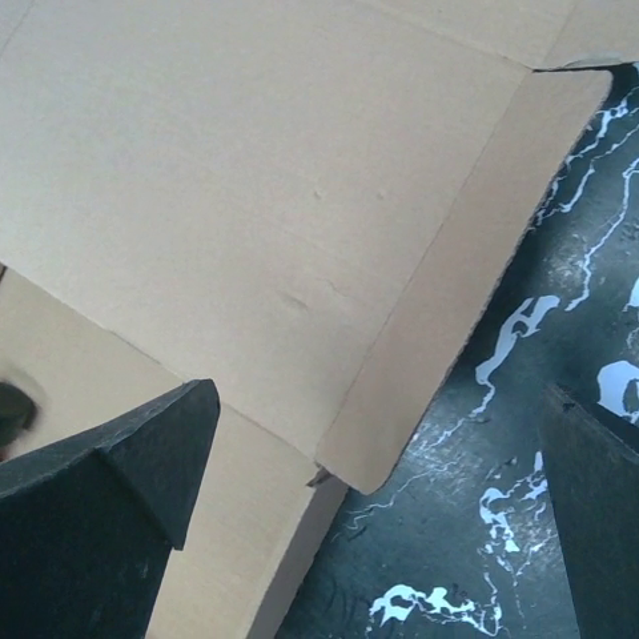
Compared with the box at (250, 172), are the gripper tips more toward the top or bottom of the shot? bottom
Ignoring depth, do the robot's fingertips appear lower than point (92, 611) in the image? no
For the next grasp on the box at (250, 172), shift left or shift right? left
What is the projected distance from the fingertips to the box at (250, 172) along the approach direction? 129mm
